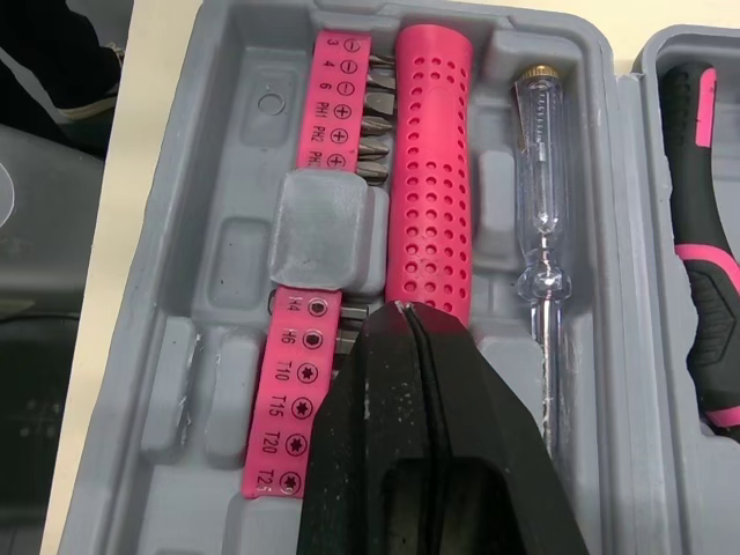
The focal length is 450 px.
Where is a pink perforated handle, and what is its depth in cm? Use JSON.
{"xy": [431, 174], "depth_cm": 11.7}
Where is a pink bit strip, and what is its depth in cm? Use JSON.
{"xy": [298, 383], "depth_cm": 10.5}
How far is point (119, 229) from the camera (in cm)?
13.4
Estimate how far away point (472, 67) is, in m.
0.137
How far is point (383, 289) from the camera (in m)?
0.114
